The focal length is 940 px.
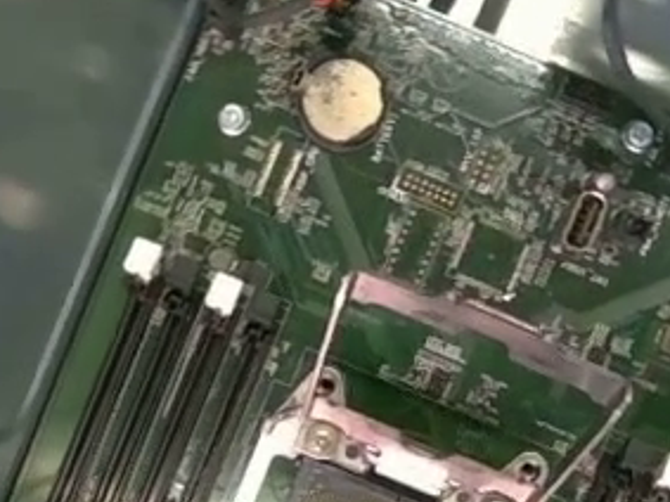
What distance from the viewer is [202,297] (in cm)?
23.7

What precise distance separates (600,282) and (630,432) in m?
0.039

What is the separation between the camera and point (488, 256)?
0.779 feet

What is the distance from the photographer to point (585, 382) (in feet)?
0.760

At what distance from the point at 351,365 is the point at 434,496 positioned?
0.128ft

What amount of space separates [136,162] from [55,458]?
0.078 meters

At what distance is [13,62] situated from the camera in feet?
0.550

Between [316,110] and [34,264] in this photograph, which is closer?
[34,264]

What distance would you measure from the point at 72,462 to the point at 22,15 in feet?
0.388

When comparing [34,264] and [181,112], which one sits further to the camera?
[181,112]

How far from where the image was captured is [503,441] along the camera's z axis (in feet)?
0.768

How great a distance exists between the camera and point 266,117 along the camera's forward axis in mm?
244

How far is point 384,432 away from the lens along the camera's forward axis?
0.222 m

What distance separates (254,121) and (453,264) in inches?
2.43

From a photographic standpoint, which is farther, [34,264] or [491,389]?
[491,389]

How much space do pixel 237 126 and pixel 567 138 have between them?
8.3 cm

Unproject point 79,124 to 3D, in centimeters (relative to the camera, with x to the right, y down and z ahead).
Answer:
(-5.3, -2.6, 20.5)

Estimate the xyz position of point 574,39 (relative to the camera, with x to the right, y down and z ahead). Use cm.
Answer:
(6.4, -5.6, 25.3)

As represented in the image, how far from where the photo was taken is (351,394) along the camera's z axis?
0.238 metres

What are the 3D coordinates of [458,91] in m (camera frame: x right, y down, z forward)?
(0.031, -0.040, 0.241)

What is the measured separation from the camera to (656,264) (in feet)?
0.770
